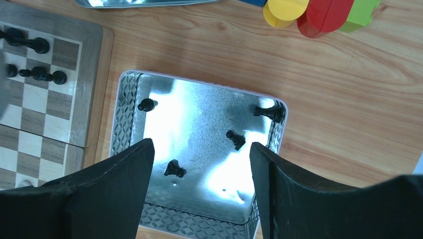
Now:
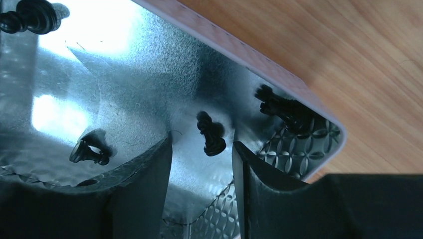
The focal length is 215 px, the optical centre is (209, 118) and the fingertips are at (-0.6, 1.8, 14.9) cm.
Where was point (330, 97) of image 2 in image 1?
[297, 101]
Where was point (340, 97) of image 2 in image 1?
[304, 99]
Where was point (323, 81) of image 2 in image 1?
[287, 94]
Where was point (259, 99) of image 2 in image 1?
[251, 112]
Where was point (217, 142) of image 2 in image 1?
[240, 143]
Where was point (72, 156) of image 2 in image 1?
[165, 172]
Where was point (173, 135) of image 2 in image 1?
[215, 147]
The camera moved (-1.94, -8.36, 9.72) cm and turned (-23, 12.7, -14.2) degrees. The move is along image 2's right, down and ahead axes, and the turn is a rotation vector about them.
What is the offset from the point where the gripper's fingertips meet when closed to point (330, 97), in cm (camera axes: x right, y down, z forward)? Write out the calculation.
Same point in image 1: (297, 101)
Lens distortion: small
Without the rotation = (297, 101) rotated by (23, -12.7, 14.2) degrees = (263, 29)
Shift in y = 29 - 97 = -68 px
Pixels from centre = 29 - 118 = -89 px
Depth = (focal length * move down - pixels from centre * move ahead) / shift = (215 * (-8.36) - (-89) * 9.72) / (-68) = (-1797.4 - (-865.08)) / (-68) = -932.32 / (-68) = 13.7 cm
Right of the camera = (x - centre x) * depth / focal length = (330 - 209) * 13.7 / 215 = 7.7 cm
Down from the camera = (y - centre y) * depth / focal length = (97 - 118) * 13.7 / 215 = -1.3 cm
Offset = (right, down, depth) - fingertips = (7.7, -1.3, 13.7) - (-0.6, 1.8, 14.9) = (8.3, -3.1, -1.2) cm
Would the fingertips close on that exact spot? no
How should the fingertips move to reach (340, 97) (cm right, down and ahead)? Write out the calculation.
Same point in image 1: (304, 99)
Lens distortion: small
Without the rotation = (304, 99) rotated by (23, -12.7, 14.2) degrees = (270, 30)
Shift in x = 270 - 340 = -70 px
Pixels from centre = 270 - 209 = 61 px
Depth = (focal length * move right - pixels from centre * move ahead) / shift = (215 * (-1.94) - 61 * 9.72) / (-70) = (-417.1 - 592.92) / (-70) = -1010.02 / (-70) = 14.4 cm
Right of the camera = (x - centre x) * depth / focal length = (340 - 209) * 14.4 / 215 = 8.8 cm
Down from the camera = (y - centre y) * depth / focal length = (97 - 118) * 14.4 / 215 = -1.4 cm
Offset = (right, down, depth) - fingertips = (8.8, -1.4, 14.4) - (-0.6, 1.8, 14.9) = (9.4, -3.2, -0.5) cm
Would the fingertips close on that exact spot? no
